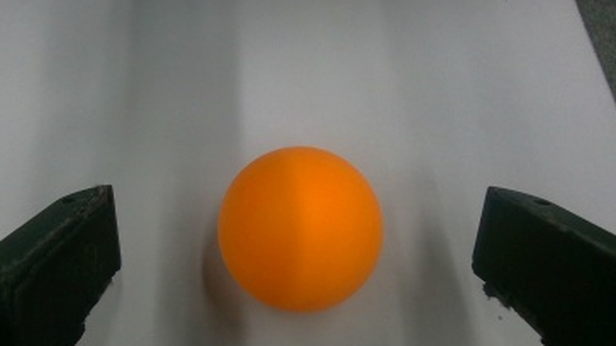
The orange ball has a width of 3.8 cm.
